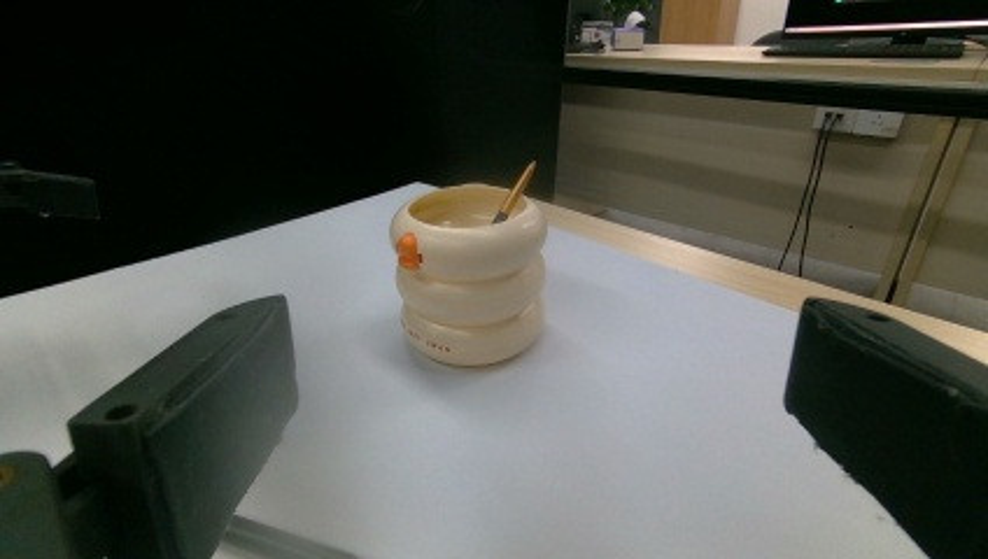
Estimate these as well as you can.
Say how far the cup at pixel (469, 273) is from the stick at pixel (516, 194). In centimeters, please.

Roughly 7.5 cm

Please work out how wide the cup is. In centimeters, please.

Roughly 9.5 cm

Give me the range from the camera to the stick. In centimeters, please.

Roughly 34.3 cm

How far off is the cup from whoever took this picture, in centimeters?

Roughly 30.0 cm

